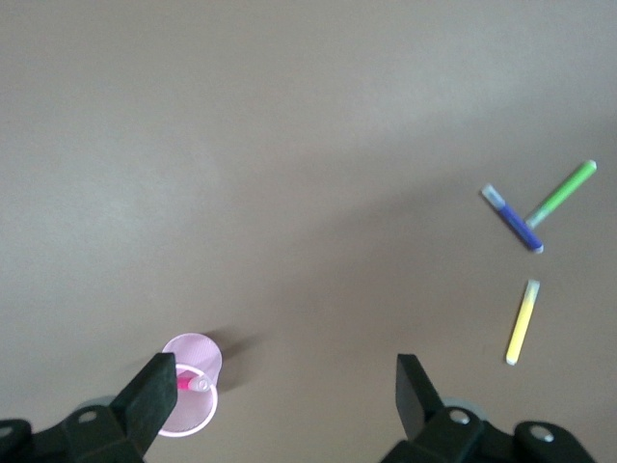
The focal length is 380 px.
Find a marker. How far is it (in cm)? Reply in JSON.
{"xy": [588, 168], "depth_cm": 55.2}
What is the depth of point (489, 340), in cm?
57.5
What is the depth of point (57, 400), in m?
0.50
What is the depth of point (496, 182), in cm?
54.0
